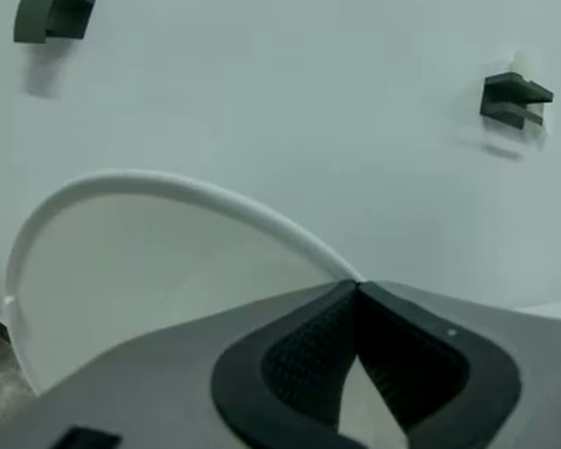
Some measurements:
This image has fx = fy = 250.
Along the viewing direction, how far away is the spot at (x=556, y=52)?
343 millimeters, roughly.
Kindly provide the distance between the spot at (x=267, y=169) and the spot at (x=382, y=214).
I'd say 272 millimeters.
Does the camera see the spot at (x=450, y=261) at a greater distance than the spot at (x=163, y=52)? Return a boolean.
True
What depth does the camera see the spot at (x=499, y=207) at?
527 millimeters from the camera.
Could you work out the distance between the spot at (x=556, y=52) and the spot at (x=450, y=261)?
Approximately 747 millimeters.
